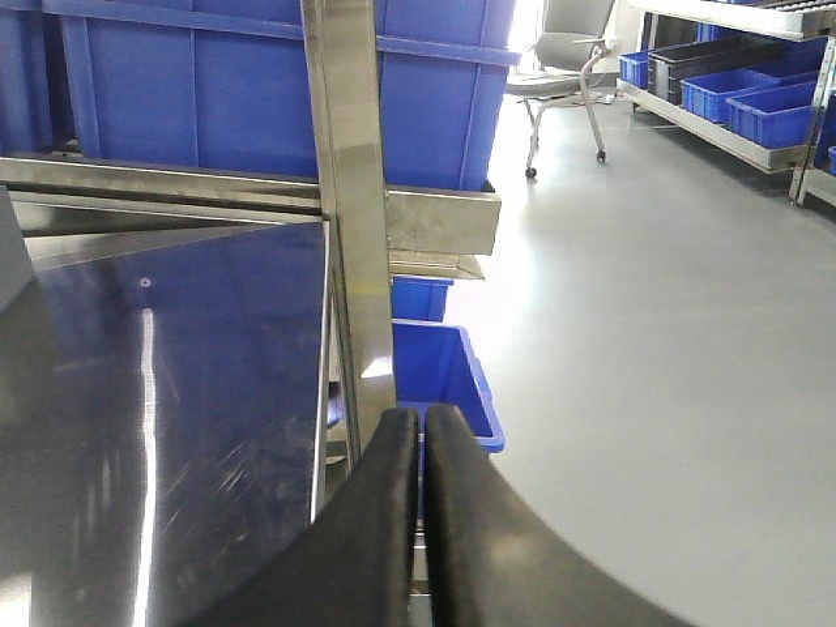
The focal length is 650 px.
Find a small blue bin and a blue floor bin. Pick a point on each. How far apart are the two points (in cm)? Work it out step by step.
Small blue bin: pixel (773, 118), depth ~ 274.2 cm
Blue floor bin: pixel (24, 88), depth ~ 66.1 cm
Offset across the image ~ 197.3 cm
Depth offset = 274.2 - 66.1 = 208.1 cm
Straight-line distance = sqrt(offset across the image**2 + depth offset**2) = sqrt(197.3**2 + 208.1**2) = 286.8 cm
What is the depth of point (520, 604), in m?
0.061
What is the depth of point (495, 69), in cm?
68.5
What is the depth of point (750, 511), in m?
1.285
